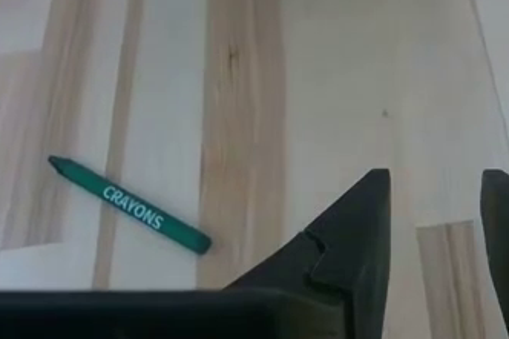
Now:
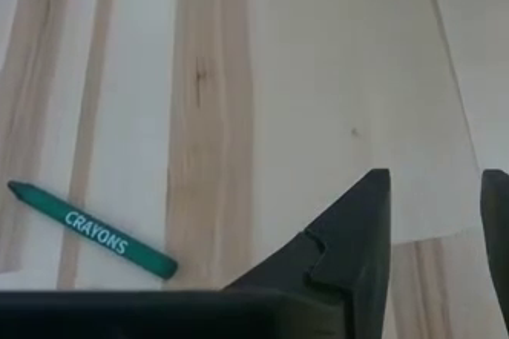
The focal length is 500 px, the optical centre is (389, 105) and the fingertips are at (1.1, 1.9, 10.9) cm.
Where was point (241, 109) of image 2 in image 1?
[273, 89]
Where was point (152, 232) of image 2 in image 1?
[186, 207]
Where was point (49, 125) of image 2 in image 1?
[87, 102]
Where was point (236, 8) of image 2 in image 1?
out of view
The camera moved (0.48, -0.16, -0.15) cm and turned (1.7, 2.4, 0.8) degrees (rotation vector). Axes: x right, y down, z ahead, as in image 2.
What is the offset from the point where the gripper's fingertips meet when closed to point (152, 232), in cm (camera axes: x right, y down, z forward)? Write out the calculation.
In image 1: (186, 207)
Lens distortion: small
Corrected for the turn = (186, 207) rotated by (-1.7, -2.4, -0.8) degrees = (161, 228)
Parallax in x = 161 − 152 = 9 px, too small to triangulate
Estimated depth ≈ 20.6 cm
Right of the camera ≈ -9.9 cm
Down from the camera ≈ 5.3 cm
Offset = (right, down, depth) − fingertips = (-9.9, 5.3, 20.6) − (1.1, 1.9, 10.9) = (-11.0, 3.4, 9.7) cm
Would closing now pinch that exact spot? no
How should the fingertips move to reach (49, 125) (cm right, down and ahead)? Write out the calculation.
In image 1: (87, 102)
Lens distortion: small
Corrected for the turn = (87, 102) rotated by (-1.7, -2.4, -0.8) degrees = (58, 121)
Parallax in x = 58 − 49 = 9 px, too small to triangulate
Estimated depth ≈ 23.2 cm
Right of the camera ≈ -16.0 cm
Down from the camera ≈ 0.9 cm
Offset = (right, down, depth) − fingertips = (-16.0, 0.9, 23.2) − (1.1, 1.9, 10.9) = (-17.1, -1.0, 12.3) cm
Would closing now pinch that exact spot? no
